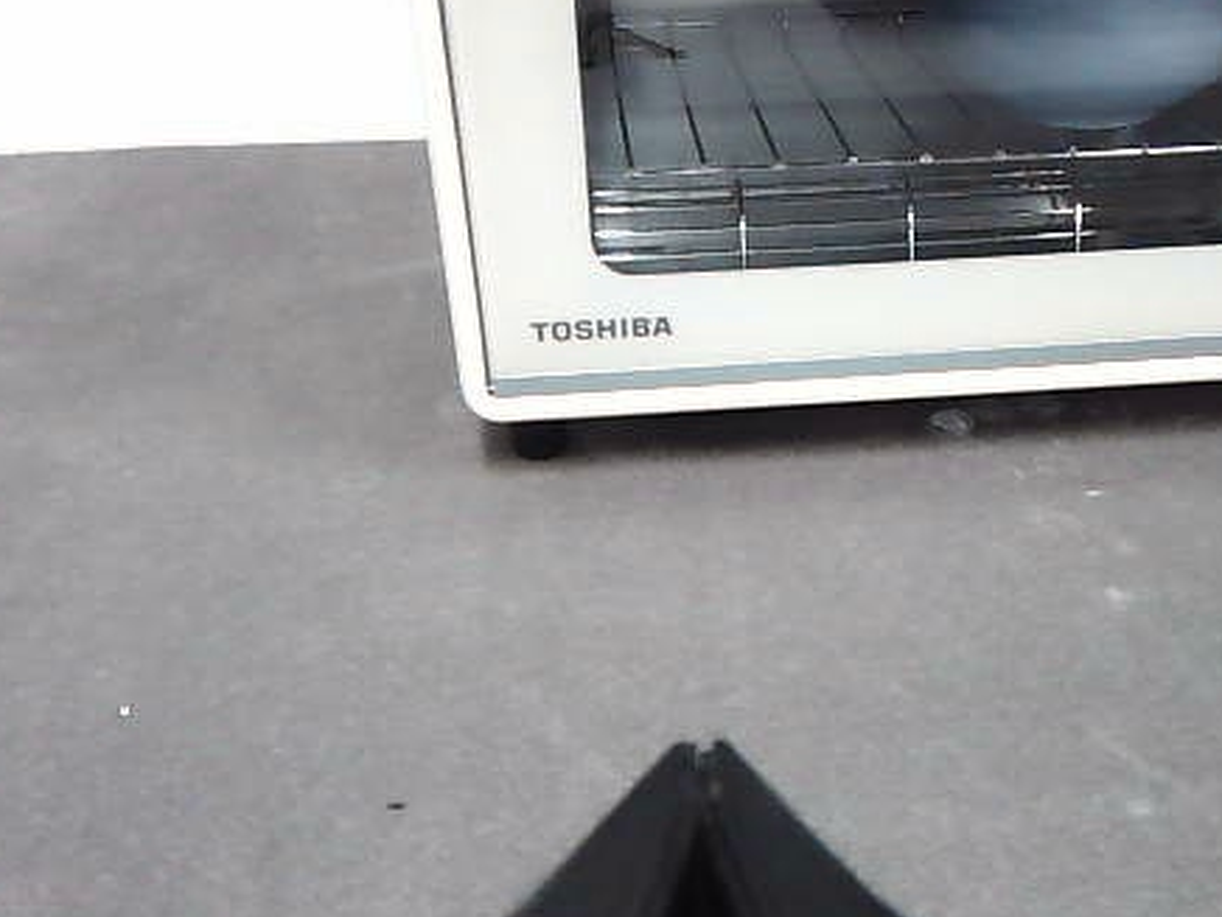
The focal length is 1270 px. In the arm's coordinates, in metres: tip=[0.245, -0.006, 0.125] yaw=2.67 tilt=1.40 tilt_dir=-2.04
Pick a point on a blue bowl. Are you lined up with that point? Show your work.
Blue bowl: pixel (1086, 35)
Going straight down, the gripper lands: below the image
Offset right in the image ~ 0.099 m
Offset up in the image ~ 0.258 m
Image right, in the arm's axes = (cos(yaw), sin(yaw)) = (cos(2.67), sin(2.67)) = (-0.891, 0.454)
Image up, in the arm's axes = (-sin(yaw), cos(yaw)) = (-0.454, -0.891)
Move = offset right * image right + offset up * image up = 0.099 * (-0.891, 0.454) + 0.258 * (-0.454, -0.891) = (-0.205, -0.185) m
Goal = tip + move = (0.245, -0.006) + (-0.205, -0.185) = (0.040, -0.191) m
Length of the move = sqrt((-0.205)**2 + (-0.185)**2) = 0.276 m
Lined up (within 0.02 m)? 0.276 >= 0.02, so no
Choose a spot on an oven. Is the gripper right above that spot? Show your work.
Oven: pixel (906, 357)
Going straight down, the gripper lands: below the image
Offset right in the image ~ 0.060 m
Offset up in the image ~ 0.262 m
Image right, in the arm's axes = (cos(yaw), sin(yaw)) = (cos(2.67), sin(2.67)) = (-0.891, 0.454)
Image up, in the arm's axes = (-sin(yaw), cos(yaw)) = (-0.454, -0.891)
Move = offset right * image right + offset up * image up = 0.060 * (-0.891, 0.454) + 0.262 * (-0.454, -0.891) = (-0.172, -0.206) m
Goal = tip + move = (0.245, -0.006) + (-0.172, -0.206) = (0.073, -0.212) m
Length of the move = sqrt((-0.172)**2 + (-0.206)**2) = 0.268 m
Lined up (within 0.02 m)? 0.268 >= 0.02, so no
